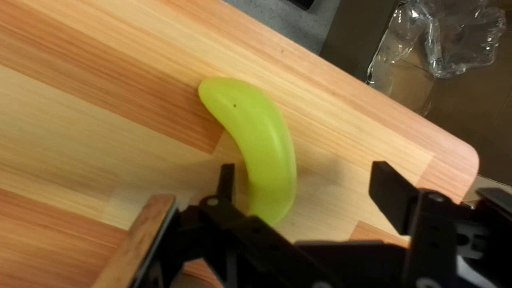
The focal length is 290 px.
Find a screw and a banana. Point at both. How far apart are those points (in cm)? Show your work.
Screw: at (212, 201), depth ≈ 11.7 cm
Banana: at (239, 104), depth ≈ 14.7 cm
Offset across the image ≈ 4.4 cm
Depth offset = 14.7 − 11.7 = 3.0 cm
Total distance = √(offset across the image² + depth offset²) = √(4.4² + 3.0²) = 5.3 cm
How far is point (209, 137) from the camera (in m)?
0.168
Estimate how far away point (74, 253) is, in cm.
16.8
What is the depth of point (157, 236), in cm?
9.6
